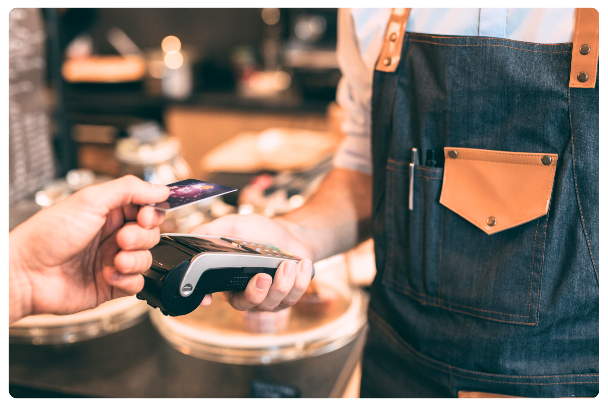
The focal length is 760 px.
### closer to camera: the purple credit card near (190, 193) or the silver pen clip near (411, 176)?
purple credit card

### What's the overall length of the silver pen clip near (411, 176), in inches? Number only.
2.9

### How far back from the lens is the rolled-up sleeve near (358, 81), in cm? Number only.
100.5

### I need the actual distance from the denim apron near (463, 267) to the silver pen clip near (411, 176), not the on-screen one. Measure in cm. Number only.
12.1

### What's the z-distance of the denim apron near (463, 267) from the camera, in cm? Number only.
89.0

